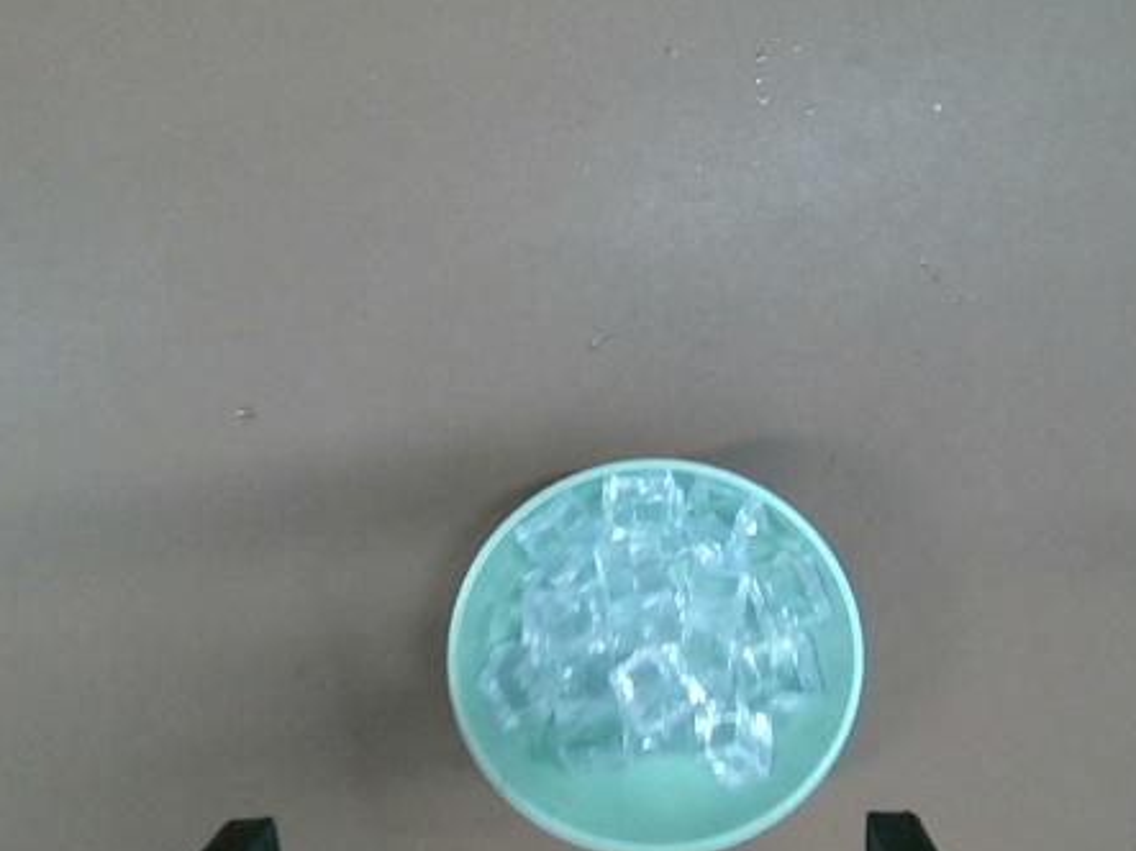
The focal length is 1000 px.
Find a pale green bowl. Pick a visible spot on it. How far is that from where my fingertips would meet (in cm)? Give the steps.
Where the fingertips would meet: pixel (573, 834), depth: about 16.4 cm
Pale green bowl: pixel (652, 808), depth: about 34.1 cm
Forward = object depth - fingertip depth = 34.1 - 16.4 = 17.7 cm
Right of the fingertips: about 1.5 cm
Down from the fingertips: about 5.6 cm
Straight-line distance = sqrt(forward^2 + right^2 + down^2) = sqrt(17.7^2 + 1.5^2 + 5.6^2) = 18.6 cm
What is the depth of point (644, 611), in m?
0.330
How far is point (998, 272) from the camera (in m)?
0.350
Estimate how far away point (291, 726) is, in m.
0.381
